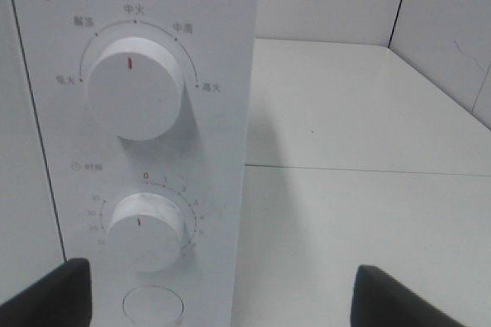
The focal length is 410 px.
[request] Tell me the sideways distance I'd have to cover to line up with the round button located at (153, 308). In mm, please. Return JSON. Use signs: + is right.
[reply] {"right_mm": -40}
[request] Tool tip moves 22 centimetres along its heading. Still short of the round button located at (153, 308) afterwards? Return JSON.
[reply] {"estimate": false}
